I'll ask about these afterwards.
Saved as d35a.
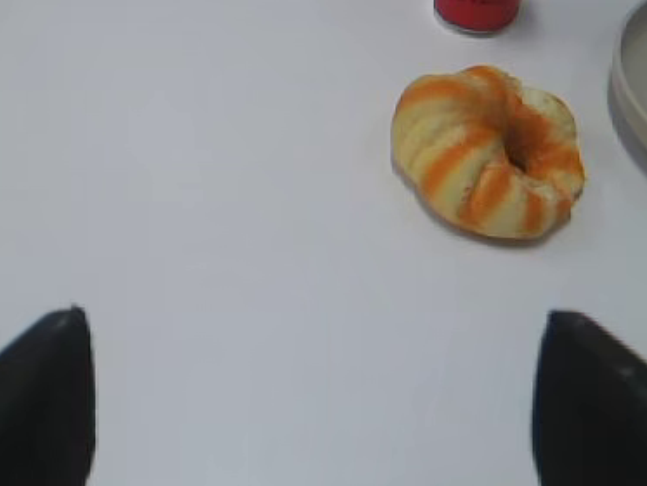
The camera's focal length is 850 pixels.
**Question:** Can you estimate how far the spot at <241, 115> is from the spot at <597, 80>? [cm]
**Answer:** Approximately 20.4 cm

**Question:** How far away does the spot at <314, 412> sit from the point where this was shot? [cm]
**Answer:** Approximately 34.7 cm

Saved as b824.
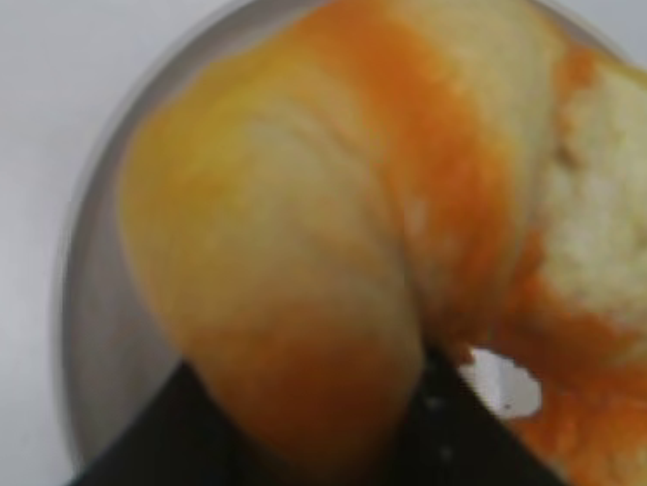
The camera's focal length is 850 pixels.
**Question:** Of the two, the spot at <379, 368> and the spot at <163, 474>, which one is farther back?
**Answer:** The spot at <379, 368>

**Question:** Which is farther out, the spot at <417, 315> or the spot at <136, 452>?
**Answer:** The spot at <417, 315>

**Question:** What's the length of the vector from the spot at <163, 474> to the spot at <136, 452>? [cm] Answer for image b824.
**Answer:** Approximately 0.5 cm

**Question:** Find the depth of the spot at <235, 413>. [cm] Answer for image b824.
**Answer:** Approximately 9.3 cm

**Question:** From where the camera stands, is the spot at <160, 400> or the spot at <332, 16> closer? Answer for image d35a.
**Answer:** The spot at <160, 400>

